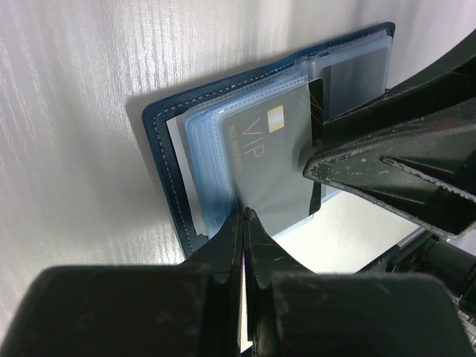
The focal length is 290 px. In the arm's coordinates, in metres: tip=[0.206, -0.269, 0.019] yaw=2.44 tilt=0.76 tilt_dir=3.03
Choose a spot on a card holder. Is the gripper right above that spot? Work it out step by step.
Card holder: pixel (351, 62)
Spot straight below the gripper: (233, 209)
Offset right in the picture ≈ 0.070 m
Offset up in the picture ≈ 0.070 m
Picture right, in the arm's axes = (cos(yaw), sin(yaw)) = (cos(2.44), sin(2.44)) = (-0.764, 0.645)
Picture up, in the arm's axes = (-sin(yaw), cos(yaw)) = (-0.645, -0.764)
Move = offset right · picture right + offset up · picture up = 0.070 · (-0.764, 0.645) + 0.070 · (-0.645, -0.764) = (-0.099, -0.008) m
Goal = tip + move = (0.206, -0.269) + (-0.099, -0.008) = (0.107, -0.277) m
Length of the move = √((-0.099)² + (-0.008)²) = 0.099 m
Lined up (within 0.02 m)? 0.099 ≥ 0.02, so no
